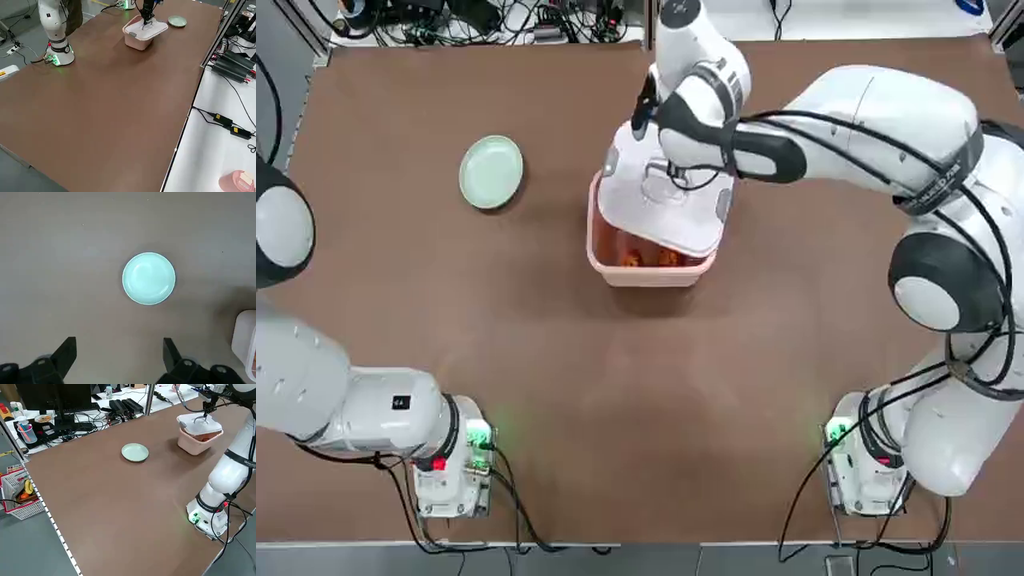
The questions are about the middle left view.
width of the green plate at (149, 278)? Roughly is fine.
20 cm.
